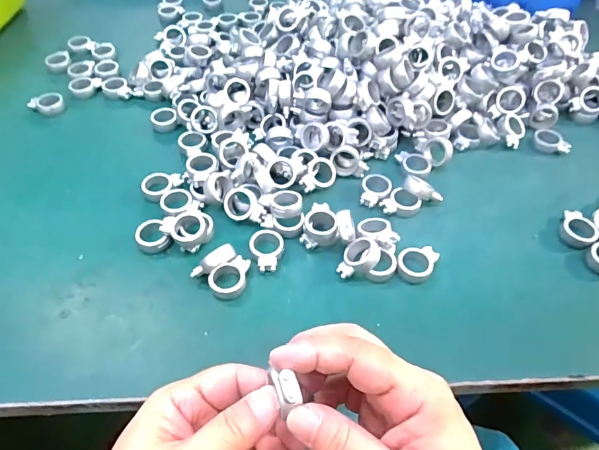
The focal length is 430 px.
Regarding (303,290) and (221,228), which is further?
(221,228)

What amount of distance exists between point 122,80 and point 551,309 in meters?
0.449

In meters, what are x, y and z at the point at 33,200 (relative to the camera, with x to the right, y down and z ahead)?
(-0.219, -0.020, 0.358)

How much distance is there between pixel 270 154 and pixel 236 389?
0.670ft

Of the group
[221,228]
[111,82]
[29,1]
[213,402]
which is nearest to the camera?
[213,402]

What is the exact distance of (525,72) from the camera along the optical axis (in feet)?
1.408

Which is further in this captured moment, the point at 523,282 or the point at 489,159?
the point at 489,159

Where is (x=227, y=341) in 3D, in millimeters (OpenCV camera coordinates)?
(-48, 77, 290)

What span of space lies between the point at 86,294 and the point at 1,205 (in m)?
0.118

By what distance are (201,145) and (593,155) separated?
1.205 ft

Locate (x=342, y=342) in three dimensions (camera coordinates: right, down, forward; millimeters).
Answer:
(20, 55, 202)

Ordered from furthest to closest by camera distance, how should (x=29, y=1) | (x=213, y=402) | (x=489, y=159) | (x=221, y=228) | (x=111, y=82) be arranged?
(x=29, y=1) > (x=111, y=82) > (x=489, y=159) > (x=221, y=228) > (x=213, y=402)

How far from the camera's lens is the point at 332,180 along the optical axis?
371mm

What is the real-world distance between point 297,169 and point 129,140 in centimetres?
17.2

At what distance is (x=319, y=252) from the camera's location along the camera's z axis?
33.4 cm

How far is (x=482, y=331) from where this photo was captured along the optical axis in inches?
11.70

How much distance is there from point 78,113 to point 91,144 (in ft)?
0.173

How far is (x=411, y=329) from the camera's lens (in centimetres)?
29.7

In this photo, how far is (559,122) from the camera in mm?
442

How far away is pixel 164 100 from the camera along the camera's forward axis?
0.446 m

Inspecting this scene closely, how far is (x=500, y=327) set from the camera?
29.9 centimetres

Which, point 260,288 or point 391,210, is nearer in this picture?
point 260,288

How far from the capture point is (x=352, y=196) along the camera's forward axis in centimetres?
36.9
